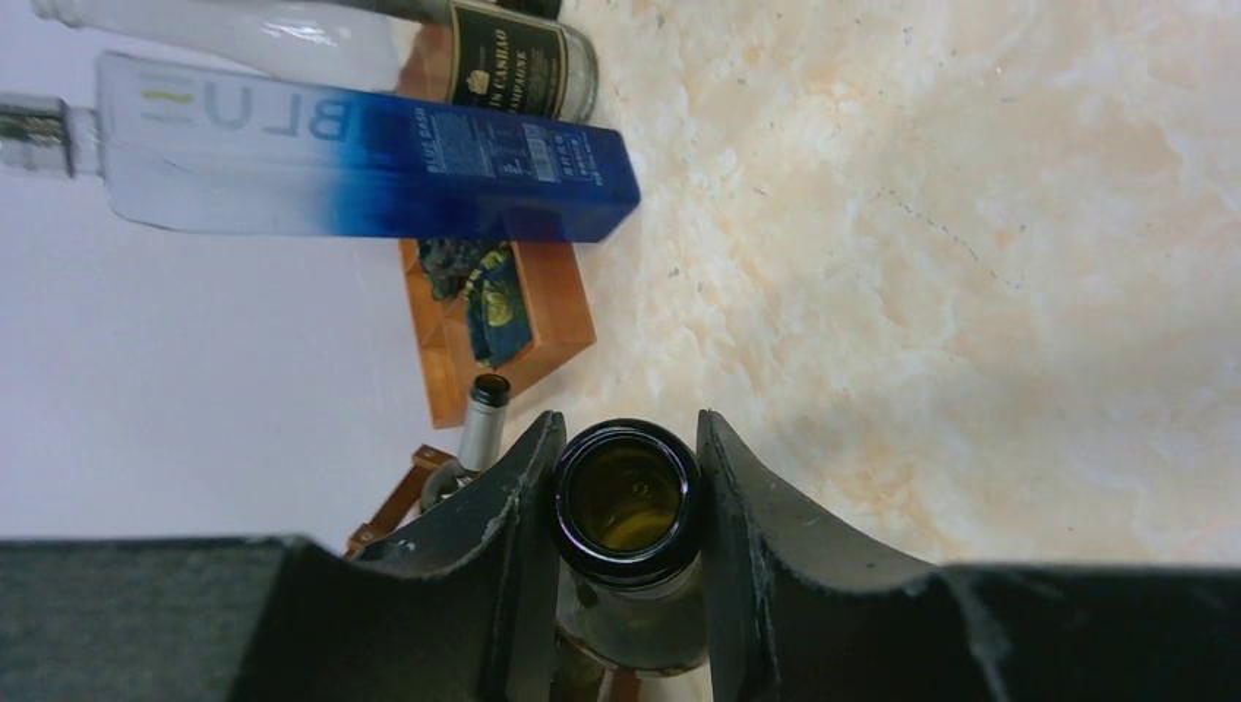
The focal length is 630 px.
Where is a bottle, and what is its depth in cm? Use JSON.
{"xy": [627, 476], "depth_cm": 12.6}
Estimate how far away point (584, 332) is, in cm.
46.9
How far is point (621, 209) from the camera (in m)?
0.416
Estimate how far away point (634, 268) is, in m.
0.429
